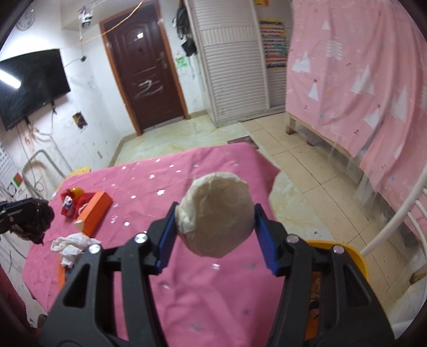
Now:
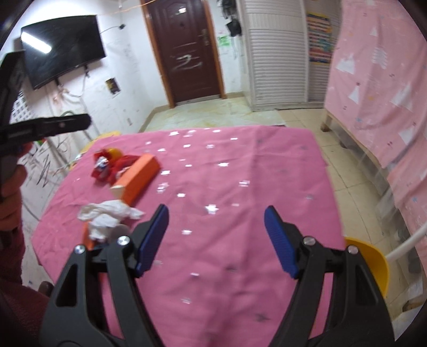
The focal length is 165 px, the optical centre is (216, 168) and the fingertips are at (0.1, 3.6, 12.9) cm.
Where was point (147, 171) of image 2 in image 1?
[101, 206]
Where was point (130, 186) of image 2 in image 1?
[88, 221]
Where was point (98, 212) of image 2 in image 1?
[65, 244]
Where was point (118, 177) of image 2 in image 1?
[79, 213]
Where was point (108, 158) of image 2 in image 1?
[72, 197]
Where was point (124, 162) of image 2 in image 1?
[84, 200]
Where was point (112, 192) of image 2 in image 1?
[76, 226]
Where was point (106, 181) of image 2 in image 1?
[73, 217]
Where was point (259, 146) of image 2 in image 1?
[193, 170]
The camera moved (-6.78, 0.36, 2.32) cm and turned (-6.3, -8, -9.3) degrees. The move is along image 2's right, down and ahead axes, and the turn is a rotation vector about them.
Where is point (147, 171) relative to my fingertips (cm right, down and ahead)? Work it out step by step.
In image 1: (101, 206)
Lens distortion: too large to triangulate
Depth by eye ≈ 24.1 cm
Right of the camera ≈ -10.7 cm
Down from the camera ≈ 0.5 cm
Offset = (right, down, depth) - fingertips = (-10.7, 0.5, 24.1) - (0.1, 3.6, 12.9) = (-10.8, -3.1, 11.2) cm
Between the fingers? no
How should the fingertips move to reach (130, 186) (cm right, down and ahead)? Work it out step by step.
In image 1: (88, 221)
Lens distortion: too large to triangulate
Depth by eye ≈ 21.5 cm
Right of the camera ≈ -12.4 cm
Down from the camera ≈ 2.7 cm
Offset = (right, down, depth) - fingertips = (-12.4, 2.7, 21.5) - (0.1, 3.6, 12.9) = (-12.5, -0.9, 8.6) cm
Between the fingers? no
